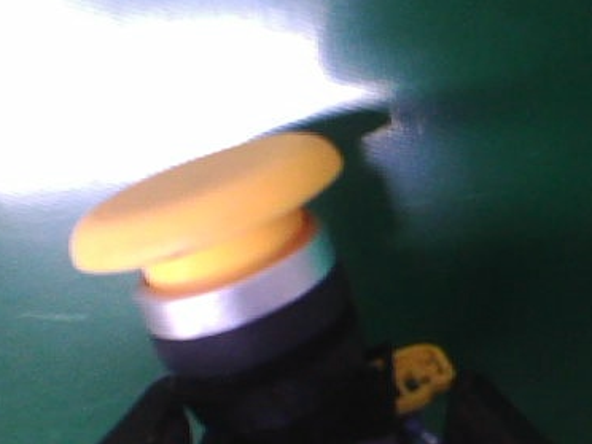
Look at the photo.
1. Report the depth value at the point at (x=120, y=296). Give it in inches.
6.4 in.
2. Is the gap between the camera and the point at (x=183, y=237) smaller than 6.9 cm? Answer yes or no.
No.
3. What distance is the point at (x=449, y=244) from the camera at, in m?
0.152 m.
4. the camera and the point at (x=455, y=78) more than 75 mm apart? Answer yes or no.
Yes.
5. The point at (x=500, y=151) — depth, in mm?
147 mm.
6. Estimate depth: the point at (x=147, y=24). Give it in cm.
15.2 cm.
